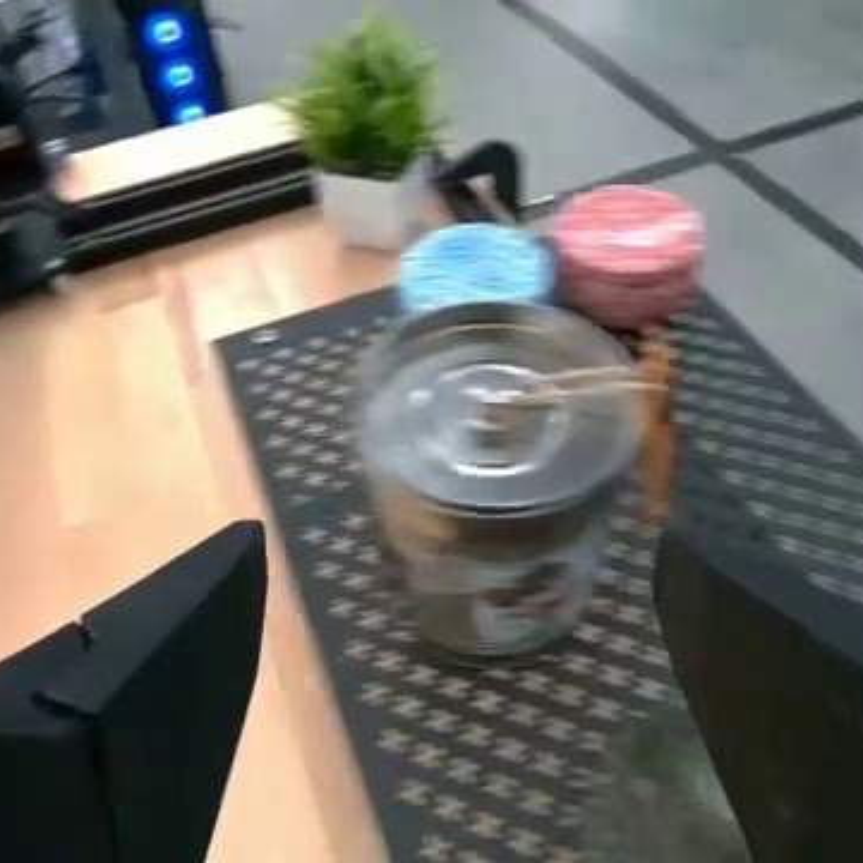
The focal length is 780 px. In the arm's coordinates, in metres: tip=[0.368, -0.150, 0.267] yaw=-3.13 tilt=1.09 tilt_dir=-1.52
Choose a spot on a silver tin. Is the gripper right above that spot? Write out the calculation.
Silver tin: at (492, 471)
Spot straight below the gripper: (479, 839)
Gap right in the image ≈ 0.009 m
Gap up in the image ≈ 0.062 m
Image right, in the arm's axes = (cos(yaw), sin(yaw)) = (cos(-3.13), sin(-3.13)) = (-1.000, -0.012)
Image up, in the arm's axes = (-sin(yaw), cos(yaw)) = (0.012, -1.000)
Move = gap right × image right + gap up × image up = 0.009 × (-1.000, -0.012) + 0.062 × (0.012, -1.000) = (-0.008, -0.062) m
Goal = tip + move = (0.368, -0.150) + (-0.008, -0.062) = (0.360, -0.212) m
Distance to move = √((-0.008)² + (-0.062)²) = 0.063 m
Lined up (within 0.02 m)? 0.063 ≥ 0.02, so no
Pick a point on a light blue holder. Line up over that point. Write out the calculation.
Light blue holder: at (478, 262)
Spot straight below the gripper: (479, 839)
Gap right in the image ≈ 0.014 m
Gap up in the image ≈ 0.202 m
Image right, in the arm's axes = (cos(yaw), sin(yaw)) = (cos(-3.13), sin(-3.13)) = (-1.000, -0.012)
Image up, in the arm's axes = (-sin(yaw), cos(yaw)) = (0.012, -1.000)
Move = gap right × image right + gap up × image up = 0.014 × (-1.000, -0.012) + 0.202 × (0.012, -1.000) = (-0.012, -0.202) m
Goal = tip + move = (0.368, -0.150) + (-0.012, -0.202) = (0.356, -0.352) m
Distance to move = √((-0.012)² + (-0.202)²) = 0.202 m
Lined up before the move (within 0.02 m)? 0.202 ≥ 0.02, so no
